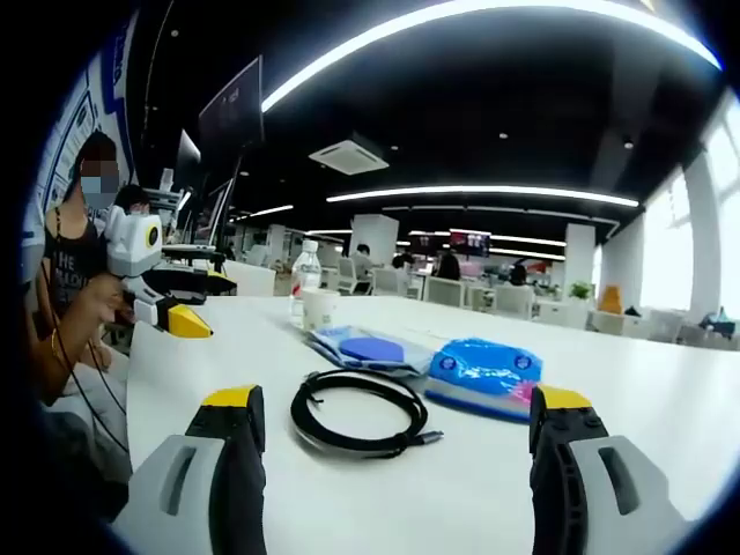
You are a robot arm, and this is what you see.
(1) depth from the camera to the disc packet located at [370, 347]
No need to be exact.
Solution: around 0.4 meters
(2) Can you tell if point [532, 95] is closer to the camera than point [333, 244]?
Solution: yep
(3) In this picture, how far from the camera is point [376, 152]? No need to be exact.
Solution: around 3.3 meters
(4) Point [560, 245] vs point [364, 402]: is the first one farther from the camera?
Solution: yep
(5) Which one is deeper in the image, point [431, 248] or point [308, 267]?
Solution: point [431, 248]
